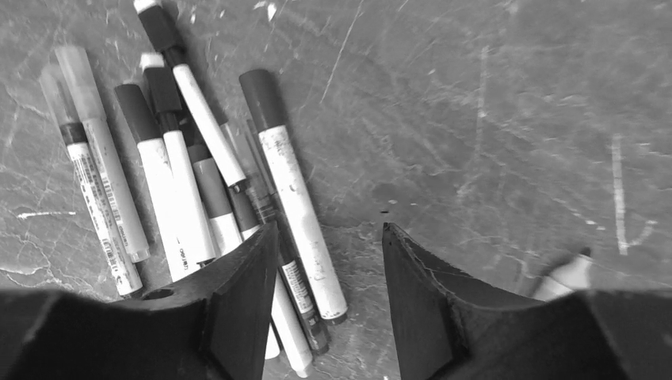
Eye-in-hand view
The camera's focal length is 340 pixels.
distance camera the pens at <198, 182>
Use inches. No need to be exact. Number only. 7
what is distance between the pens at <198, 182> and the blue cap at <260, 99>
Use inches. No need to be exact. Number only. 2
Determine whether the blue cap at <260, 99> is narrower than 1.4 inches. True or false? true
